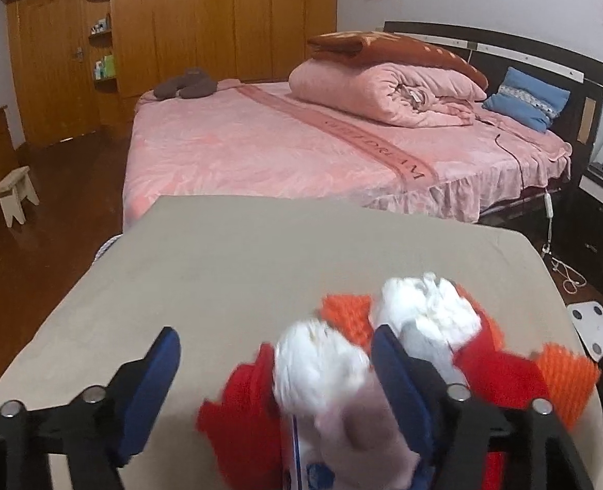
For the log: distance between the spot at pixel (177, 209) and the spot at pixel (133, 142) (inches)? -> 26.3
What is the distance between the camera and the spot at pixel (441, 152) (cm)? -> 86.5
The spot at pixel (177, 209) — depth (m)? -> 0.413
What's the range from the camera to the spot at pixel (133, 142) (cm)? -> 88.9
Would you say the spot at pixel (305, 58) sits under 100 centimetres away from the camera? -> no
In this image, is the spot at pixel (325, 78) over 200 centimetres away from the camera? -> no
